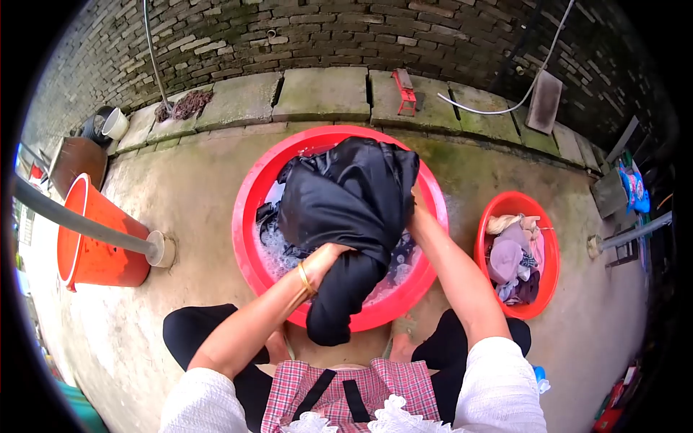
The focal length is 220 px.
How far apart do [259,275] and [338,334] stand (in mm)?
377

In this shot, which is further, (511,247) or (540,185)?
(540,185)

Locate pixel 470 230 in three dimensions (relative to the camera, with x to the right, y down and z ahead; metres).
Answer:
(0.533, 0.072, 0.908)

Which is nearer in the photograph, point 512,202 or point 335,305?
point 335,305

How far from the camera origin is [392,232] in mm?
326

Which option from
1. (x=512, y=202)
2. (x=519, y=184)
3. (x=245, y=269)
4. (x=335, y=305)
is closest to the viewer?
(x=335, y=305)

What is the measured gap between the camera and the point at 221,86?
3.531ft

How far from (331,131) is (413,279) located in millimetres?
642

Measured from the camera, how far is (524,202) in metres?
0.80

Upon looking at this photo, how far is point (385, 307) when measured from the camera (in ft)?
2.13

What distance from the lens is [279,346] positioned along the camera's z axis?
23.42 inches

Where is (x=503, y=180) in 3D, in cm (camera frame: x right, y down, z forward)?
(85.2, -19.1, 103.3)

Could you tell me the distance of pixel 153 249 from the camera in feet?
2.17

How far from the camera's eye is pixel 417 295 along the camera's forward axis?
23.94 inches

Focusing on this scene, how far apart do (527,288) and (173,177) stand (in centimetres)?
179.2

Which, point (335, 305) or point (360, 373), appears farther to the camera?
point (360, 373)

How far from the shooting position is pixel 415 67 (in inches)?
44.80

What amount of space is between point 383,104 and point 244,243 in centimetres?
91.3

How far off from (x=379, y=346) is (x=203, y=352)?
66.9 cm

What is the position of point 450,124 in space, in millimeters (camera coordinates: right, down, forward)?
(539, -493, 1062)

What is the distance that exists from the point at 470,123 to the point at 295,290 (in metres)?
1.27

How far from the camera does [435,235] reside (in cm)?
35.1

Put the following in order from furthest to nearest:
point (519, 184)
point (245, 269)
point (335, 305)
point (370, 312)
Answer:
point (519, 184) → point (370, 312) → point (245, 269) → point (335, 305)
